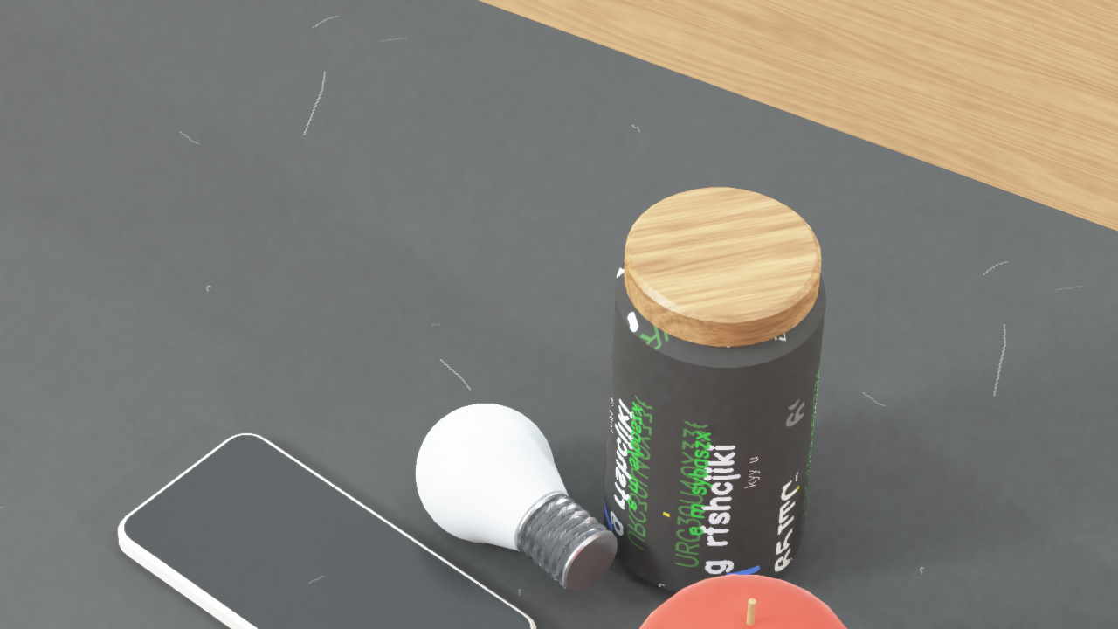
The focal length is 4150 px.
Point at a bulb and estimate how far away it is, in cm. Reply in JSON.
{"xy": [509, 494], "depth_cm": 143.4}
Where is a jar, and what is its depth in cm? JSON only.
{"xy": [713, 387], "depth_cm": 137.3}
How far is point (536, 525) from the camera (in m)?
1.432
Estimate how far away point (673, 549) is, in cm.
143.2
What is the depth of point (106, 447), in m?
1.498
